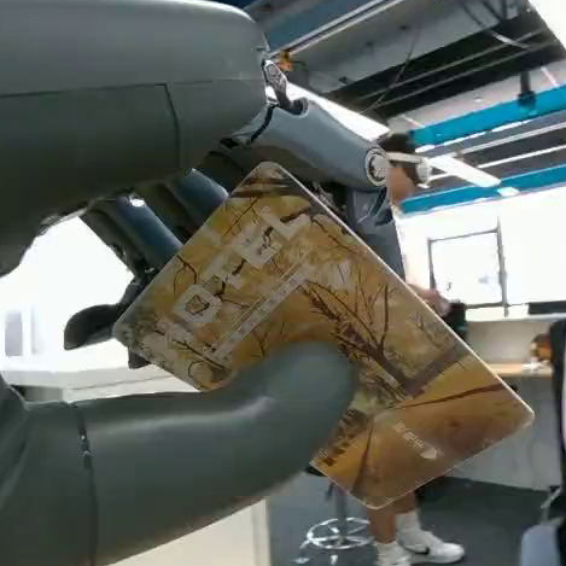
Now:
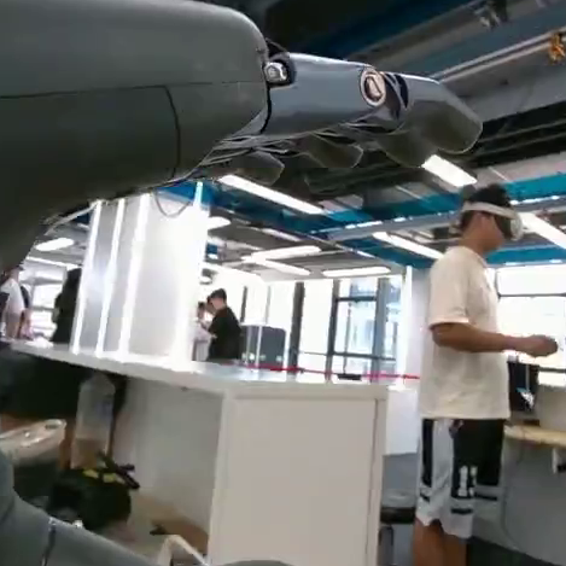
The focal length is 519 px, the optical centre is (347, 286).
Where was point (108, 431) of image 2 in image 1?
hidden
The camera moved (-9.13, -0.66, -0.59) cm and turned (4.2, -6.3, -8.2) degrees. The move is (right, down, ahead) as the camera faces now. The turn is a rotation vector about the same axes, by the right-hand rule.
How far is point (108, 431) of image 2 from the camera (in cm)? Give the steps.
In image 1: hidden, so can't triangulate
Estimated depth ≈ 94.6 cm
